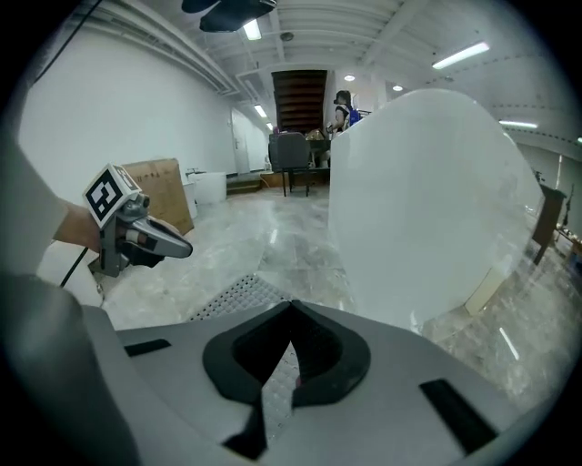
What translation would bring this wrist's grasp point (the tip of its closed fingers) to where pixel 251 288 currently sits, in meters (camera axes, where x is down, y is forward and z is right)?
(0.168, 0.420, -0.158)

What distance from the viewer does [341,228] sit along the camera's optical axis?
2.095 feet

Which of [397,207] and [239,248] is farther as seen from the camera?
[239,248]

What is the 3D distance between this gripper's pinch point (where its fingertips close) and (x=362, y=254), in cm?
37.6

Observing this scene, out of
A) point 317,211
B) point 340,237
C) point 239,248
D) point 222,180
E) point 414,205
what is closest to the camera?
point 414,205

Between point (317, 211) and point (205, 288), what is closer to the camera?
point (205, 288)

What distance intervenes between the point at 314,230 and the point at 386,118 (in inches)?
30.49

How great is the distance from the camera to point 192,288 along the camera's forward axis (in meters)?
0.52

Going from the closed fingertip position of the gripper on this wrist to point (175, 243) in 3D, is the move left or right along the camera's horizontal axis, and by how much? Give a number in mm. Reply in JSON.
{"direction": "left", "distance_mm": 174}

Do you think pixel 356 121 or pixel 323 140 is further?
pixel 323 140

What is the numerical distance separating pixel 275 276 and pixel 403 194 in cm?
53.4

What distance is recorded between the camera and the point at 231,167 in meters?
3.25

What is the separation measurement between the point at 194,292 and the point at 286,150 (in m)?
1.64

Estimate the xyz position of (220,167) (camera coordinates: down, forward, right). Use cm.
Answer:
(-151.2, 275.5, -162.4)

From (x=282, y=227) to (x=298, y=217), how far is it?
0.22 meters

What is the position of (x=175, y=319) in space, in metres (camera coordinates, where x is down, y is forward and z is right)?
(0.321, 0.380, -0.444)

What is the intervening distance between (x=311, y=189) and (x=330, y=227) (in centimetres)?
153.5

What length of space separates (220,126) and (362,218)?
3.72m

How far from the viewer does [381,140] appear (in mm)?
239

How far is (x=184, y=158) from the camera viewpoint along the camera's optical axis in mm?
1705

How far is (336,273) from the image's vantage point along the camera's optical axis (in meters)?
0.57

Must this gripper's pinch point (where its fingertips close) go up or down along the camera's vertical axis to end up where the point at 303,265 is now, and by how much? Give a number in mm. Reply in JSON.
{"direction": "down", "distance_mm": 93}

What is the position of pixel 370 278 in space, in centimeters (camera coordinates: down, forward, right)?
(12.3, 34.9, 22.1)

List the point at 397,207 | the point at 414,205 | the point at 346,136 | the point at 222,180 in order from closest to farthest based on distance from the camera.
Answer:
1. the point at 414,205
2. the point at 397,207
3. the point at 346,136
4. the point at 222,180

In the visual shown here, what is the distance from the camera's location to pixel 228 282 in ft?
1.84

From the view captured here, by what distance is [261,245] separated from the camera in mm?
821

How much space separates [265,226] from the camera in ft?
3.49
